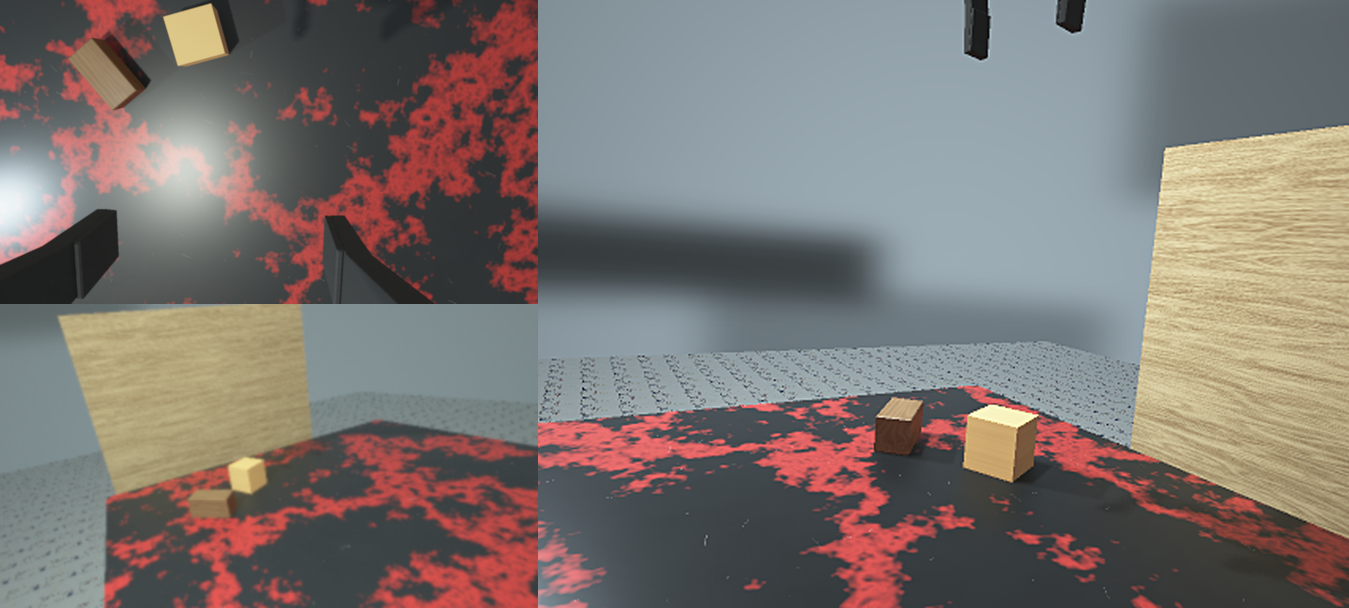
Q1. Estimate how far the spot at pixel [139, 213] lies from the block @ [196, 35] in the physical scene. A rough figure will do.
A1. 0.20m.

Q2. Quick one: the block @ [196, 35] or the spot at pixel [139, 213], which is farther out from the camera?
A2. The spot at pixel [139, 213].

Q3. Estimate depth: the spot at pixel [174, 82]. A rough figure will do.
A3. 0.43m.

Q4. Depth to the spot at pixel [198, 270], please. A rough figure will do.
A4. 0.47m.

Q5. what is distance of the spot at pixel [478, 156] to the camera
A rough figure will do.
A5. 0.44m.

